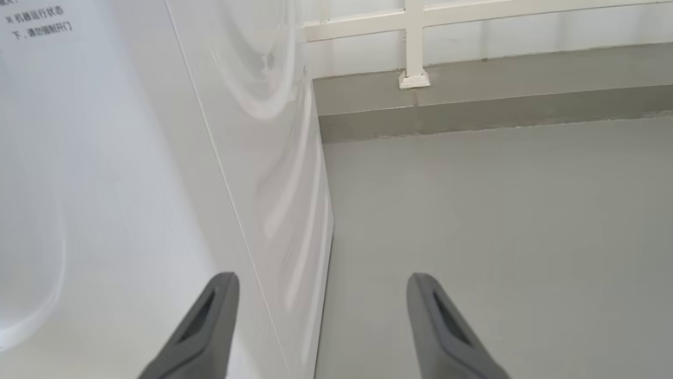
What's the z-distance of the spot at pixel (59, 128) from the camera, in mm? Answer in a sentence.
From the viewpoint of this photo, the spot at pixel (59, 128) is 193 mm away.
Distance of the spot at pixel (35, 303) from the lens, in mm? Answer in a sentence.
The photo places the spot at pixel (35, 303) at a depth of 298 mm.
How far is the spot at pixel (582, 318) from me, looking through this camera, in mm? Answer in a sentence.
The range from the camera to the spot at pixel (582, 318) is 526 mm.
Am I right that the spot at pixel (76, 292) is closer to the camera than the spot at pixel (647, 179), or not?
Yes.
How much further from the lens than the spot at pixel (36, 30) is the spot at pixel (486, 233), in mm? Answer in a sentence.
In this image, the spot at pixel (486, 233) is behind the spot at pixel (36, 30) by roughly 503 mm.
